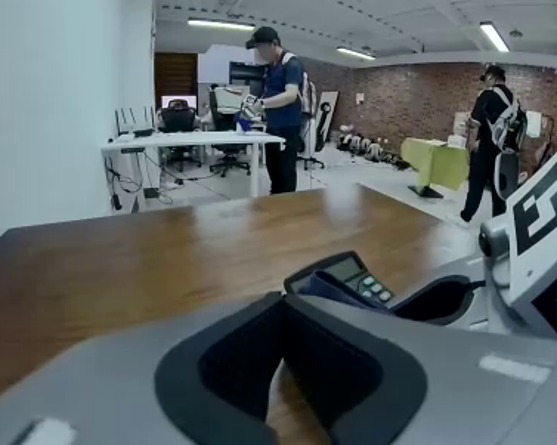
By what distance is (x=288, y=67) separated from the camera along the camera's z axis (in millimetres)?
1468

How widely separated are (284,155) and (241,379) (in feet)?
6.24

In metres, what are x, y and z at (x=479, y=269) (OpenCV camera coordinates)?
(0.152, 0.042, 0.137)

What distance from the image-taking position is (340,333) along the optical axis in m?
0.08

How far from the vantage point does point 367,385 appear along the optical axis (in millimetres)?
62

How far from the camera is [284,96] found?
1513mm

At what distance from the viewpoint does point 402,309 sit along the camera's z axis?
6.78 inches

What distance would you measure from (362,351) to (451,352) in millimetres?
27

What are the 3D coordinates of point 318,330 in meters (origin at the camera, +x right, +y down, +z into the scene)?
(0.015, 0.043, 0.085)

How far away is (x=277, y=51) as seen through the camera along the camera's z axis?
57.03 inches

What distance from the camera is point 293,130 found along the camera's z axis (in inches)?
69.63

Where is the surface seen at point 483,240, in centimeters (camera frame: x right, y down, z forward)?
(13.4, 1.6, 11.7)

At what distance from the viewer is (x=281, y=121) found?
173.2 cm

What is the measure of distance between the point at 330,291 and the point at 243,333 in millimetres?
106

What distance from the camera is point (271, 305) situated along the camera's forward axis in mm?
99
